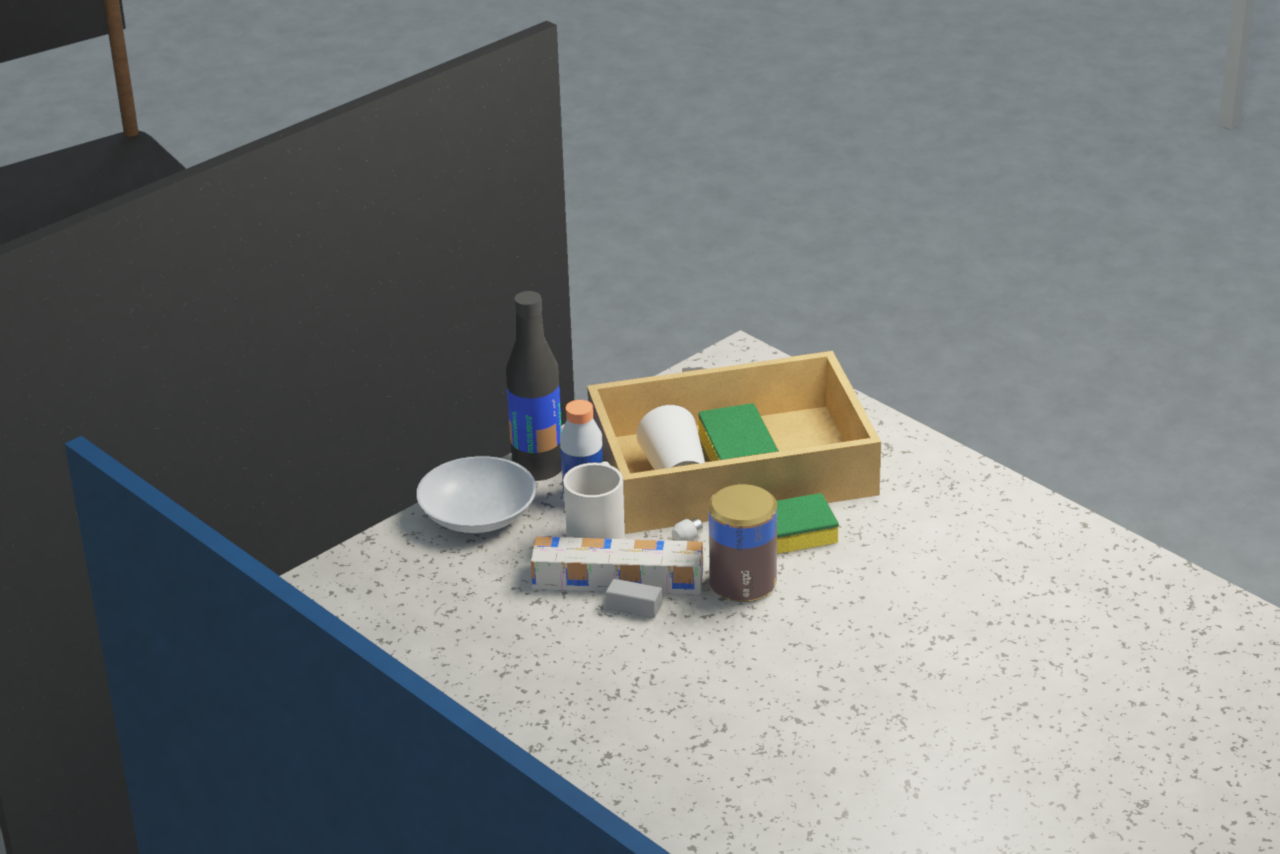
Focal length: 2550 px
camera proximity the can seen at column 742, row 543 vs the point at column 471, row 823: The point at column 471, row 823.
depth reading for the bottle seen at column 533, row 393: 2.91m.
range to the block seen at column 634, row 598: 2.75m.
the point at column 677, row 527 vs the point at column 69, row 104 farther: The point at column 69, row 104.
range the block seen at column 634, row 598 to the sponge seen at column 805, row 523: 0.23m.
